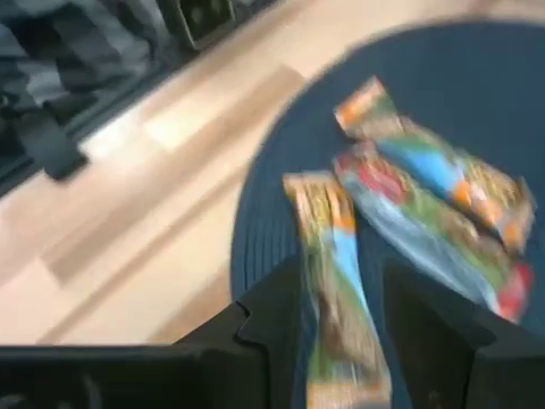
1. Distance of the point at [225, 98] from the lens? Measure in mm. Roughly is fine. Format: JSON
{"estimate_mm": 279}
2. So how far away from us is the point at [293, 161] in this picture? Measure in mm. Roughly is fine. Format: JSON
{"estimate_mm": 246}
3. the camera and the point at [391, 186] less than 300 mm apart? Format: JSON
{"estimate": true}
